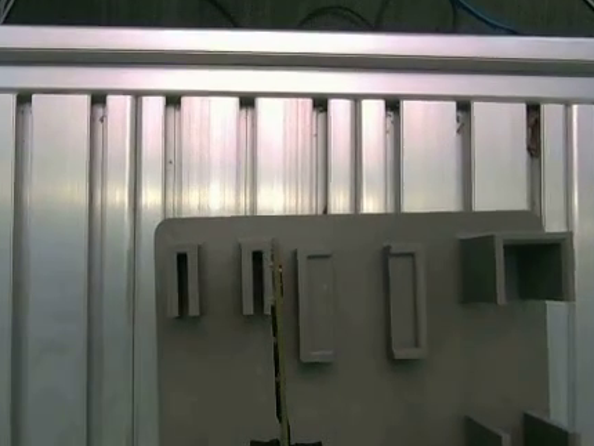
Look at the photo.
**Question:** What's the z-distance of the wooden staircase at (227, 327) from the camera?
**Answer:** No wooden staircase in view, so I can't say.

